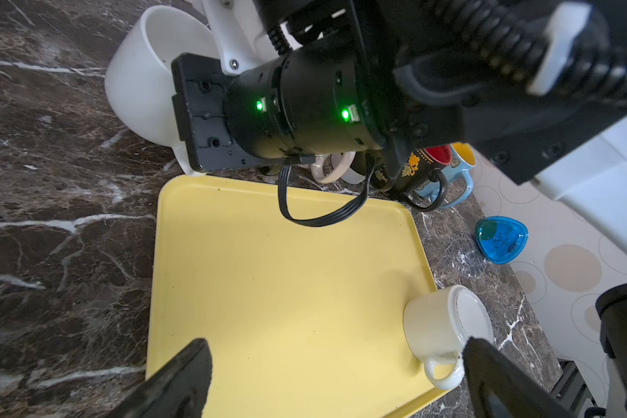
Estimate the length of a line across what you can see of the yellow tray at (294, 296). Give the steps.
Real size ≈ 29.7 cm
Edges: (151, 306), (403, 310)
Apparent size = √((403 − 151)² + (310 − 306)²) = 252 px
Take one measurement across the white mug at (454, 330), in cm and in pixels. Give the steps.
Real size ≈ 10.7 cm
Edges: (414, 355), (486, 312)
Apparent size = √((486 − 414)² + (355 − 312)²) = 84 px
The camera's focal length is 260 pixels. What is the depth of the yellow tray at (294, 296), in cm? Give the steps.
Depth = focal length × real size ÷ apparent size = 260 × 29.7 ÷ 252 = 30.6 cm
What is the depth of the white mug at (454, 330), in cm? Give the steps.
Depth = focal length × real size ÷ apparent size = 260 × 10.7 ÷ 84 = 33.1 cm
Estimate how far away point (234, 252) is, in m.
0.272
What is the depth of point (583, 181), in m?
0.103
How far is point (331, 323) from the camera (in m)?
0.300
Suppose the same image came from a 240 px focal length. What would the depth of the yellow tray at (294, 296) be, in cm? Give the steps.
Depth = focal length × real size ÷ apparent size = 240 × 29.7 ÷ 252 = 28.3 cm
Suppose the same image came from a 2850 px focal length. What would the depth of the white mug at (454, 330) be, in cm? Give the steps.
Depth = focal length × real size ÷ apparent size = 2850 × 10.7 ÷ 84 = 363.0 cm
